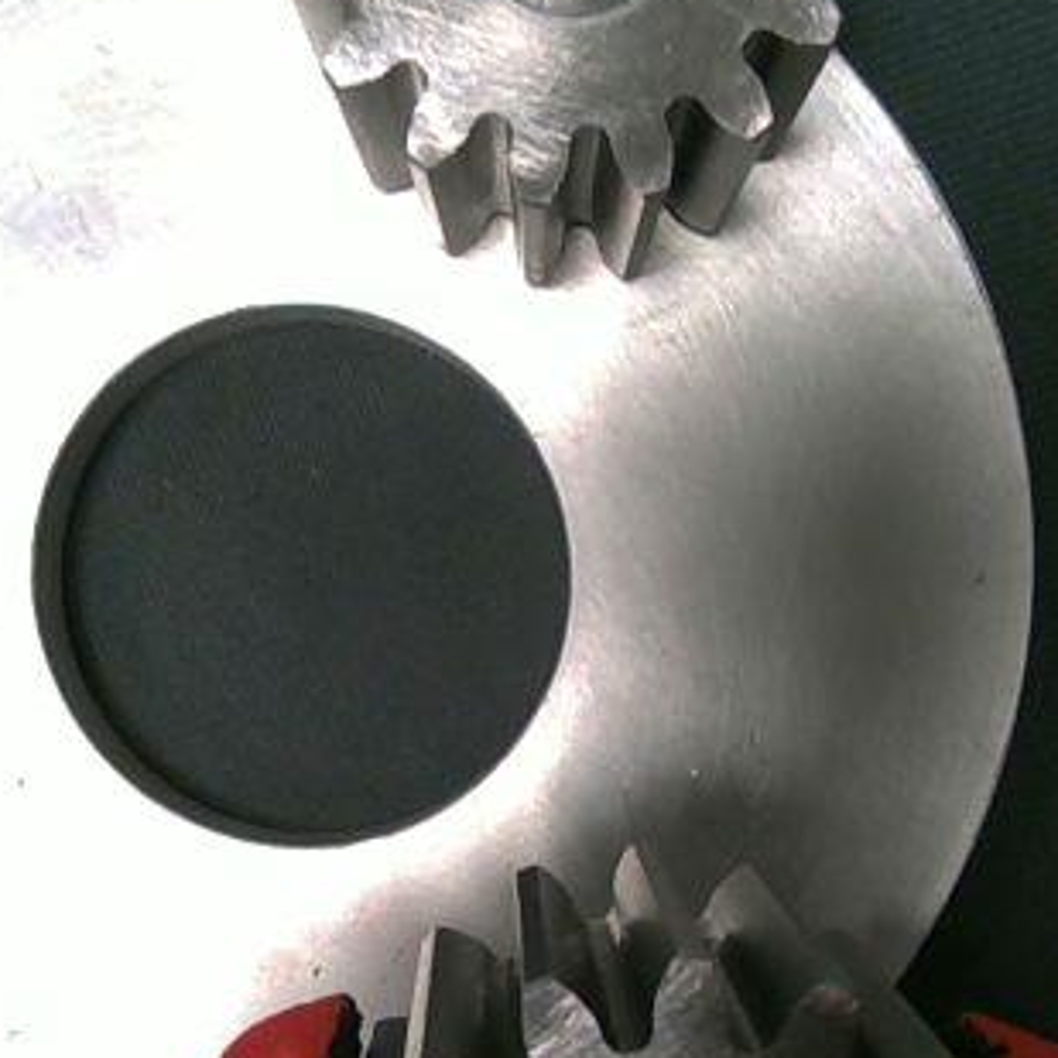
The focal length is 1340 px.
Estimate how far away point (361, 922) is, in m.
0.13
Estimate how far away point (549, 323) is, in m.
0.12
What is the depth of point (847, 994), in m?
0.08
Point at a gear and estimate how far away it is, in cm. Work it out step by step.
Position in the image: (552, 63)
Edges: (333, 89), (809, 89)
Size in the image = 809 - 333 = 476 px
Actual size ≈ 3.6 cm
Depth = focal length · actual size / size in the image = 1340 · 3.6 / 476 = 10.1 cm
